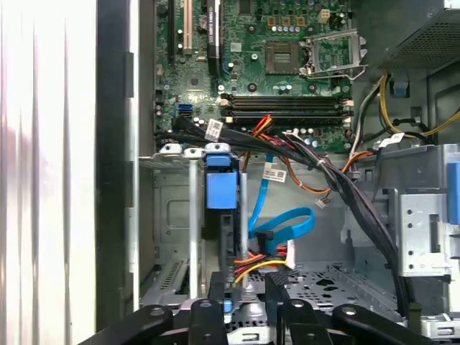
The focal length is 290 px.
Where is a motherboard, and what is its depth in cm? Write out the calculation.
Pixel: (237, 61)
Endpoints: (155, 72), (349, 76)
Size in pixels = √((349 − 155)² + (76 − 72)²) = 194 px
Actual size ≈ 23.4 cm
Distance = focal length × actual size ÷ size in pixels = 290 × 23.4 ÷ 194 = 35.0 cm
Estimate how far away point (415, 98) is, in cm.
37.1
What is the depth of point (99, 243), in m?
0.19
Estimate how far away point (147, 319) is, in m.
0.10
